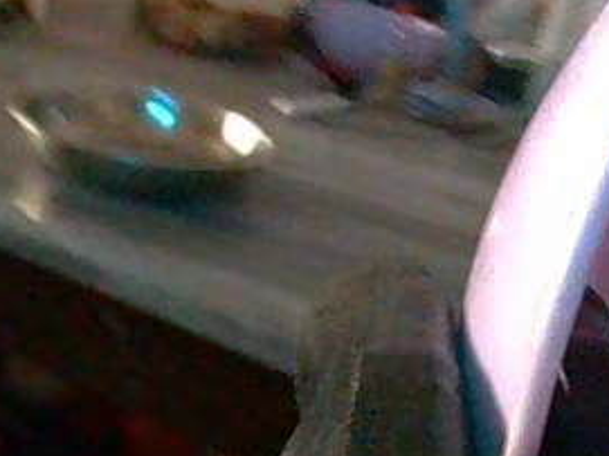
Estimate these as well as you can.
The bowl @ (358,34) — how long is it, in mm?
127 mm
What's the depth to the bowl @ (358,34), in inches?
35.3 in
